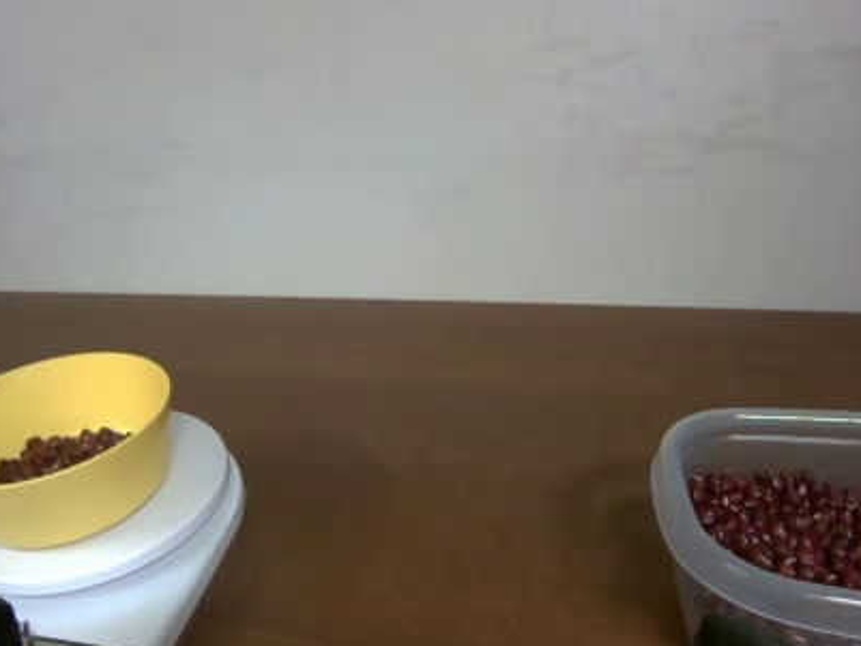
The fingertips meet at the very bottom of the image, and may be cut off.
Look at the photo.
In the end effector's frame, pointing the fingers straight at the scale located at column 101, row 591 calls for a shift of 11.7 cm to the left and 14.1 cm down.
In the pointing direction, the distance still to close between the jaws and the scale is 17.1 cm.
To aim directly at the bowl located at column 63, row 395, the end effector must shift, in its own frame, down.
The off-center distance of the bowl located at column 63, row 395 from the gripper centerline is 16.7 cm to the left.
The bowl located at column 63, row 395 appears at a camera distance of 38.4 cm.
